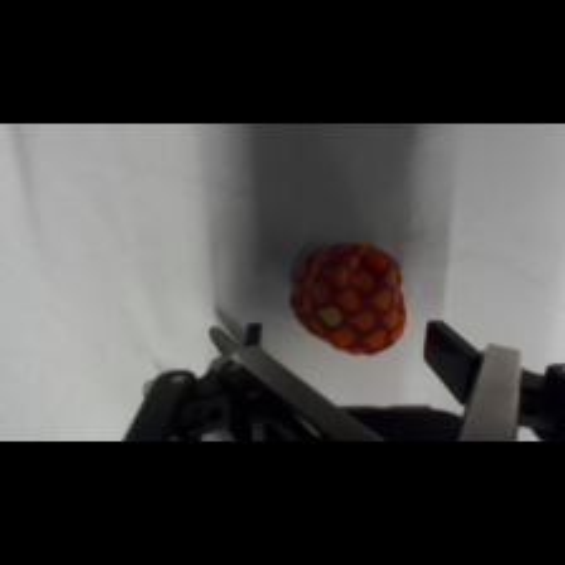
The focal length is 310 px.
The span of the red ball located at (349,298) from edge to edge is 6.1 centimetres.
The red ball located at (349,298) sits 15.6 centimetres from the camera.
